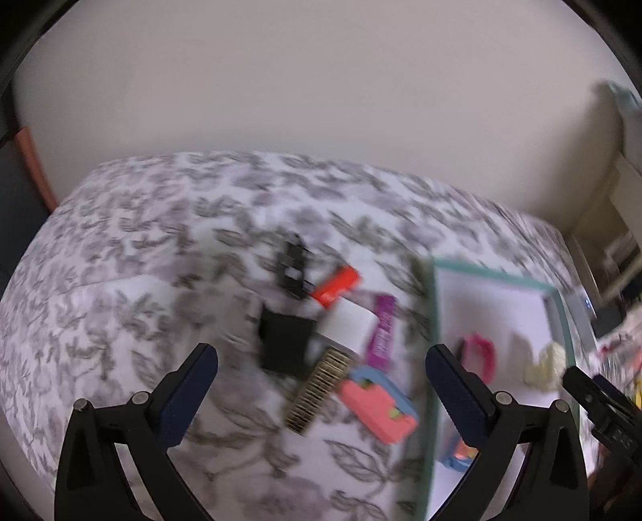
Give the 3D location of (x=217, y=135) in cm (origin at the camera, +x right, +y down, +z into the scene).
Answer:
(-20.8, -28.6, 41.3)

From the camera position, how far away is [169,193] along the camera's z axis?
13.82 inches

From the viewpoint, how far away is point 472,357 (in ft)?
0.689

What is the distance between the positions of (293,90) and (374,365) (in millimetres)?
424

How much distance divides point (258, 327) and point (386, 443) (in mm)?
143

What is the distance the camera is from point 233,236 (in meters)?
0.292

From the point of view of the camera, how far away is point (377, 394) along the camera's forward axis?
0.588ft

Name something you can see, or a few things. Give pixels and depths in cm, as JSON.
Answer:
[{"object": "coral-and-blue toy", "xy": [377, 405], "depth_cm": 17.3}]

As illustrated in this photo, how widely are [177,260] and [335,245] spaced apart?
0.642 feet

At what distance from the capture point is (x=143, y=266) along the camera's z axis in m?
0.262

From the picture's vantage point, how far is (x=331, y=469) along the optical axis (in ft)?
0.513

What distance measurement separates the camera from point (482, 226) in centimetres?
33.2

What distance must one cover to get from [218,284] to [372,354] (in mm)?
174

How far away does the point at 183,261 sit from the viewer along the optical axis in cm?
26.9

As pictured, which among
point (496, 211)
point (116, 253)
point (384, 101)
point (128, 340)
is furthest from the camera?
point (496, 211)

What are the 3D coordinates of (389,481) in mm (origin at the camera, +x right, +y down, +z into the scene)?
(59, 175, 149)

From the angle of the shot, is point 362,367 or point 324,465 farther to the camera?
point 362,367

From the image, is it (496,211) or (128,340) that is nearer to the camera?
(128,340)
